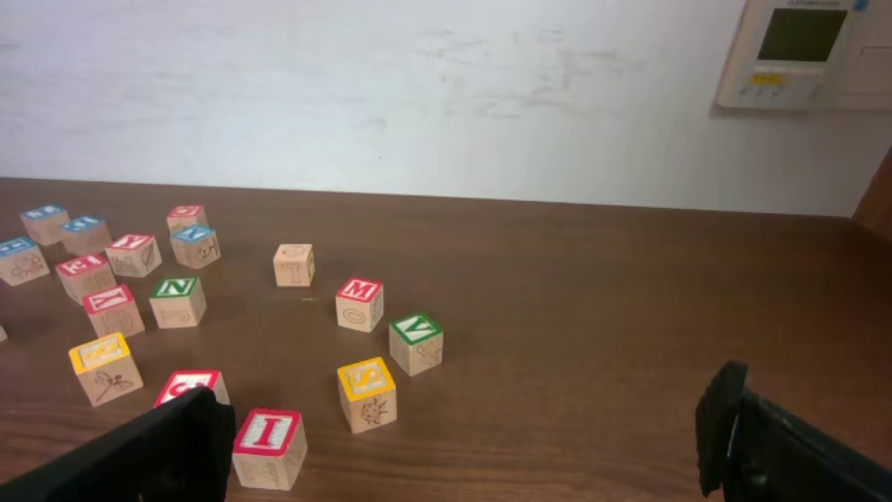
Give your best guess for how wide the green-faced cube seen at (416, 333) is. roughly 4.2cm
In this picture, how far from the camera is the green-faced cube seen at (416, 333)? roughly 32.9cm
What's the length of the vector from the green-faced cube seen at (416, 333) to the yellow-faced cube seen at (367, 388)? roughly 6.0cm
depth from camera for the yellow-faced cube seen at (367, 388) roughly 28.2cm
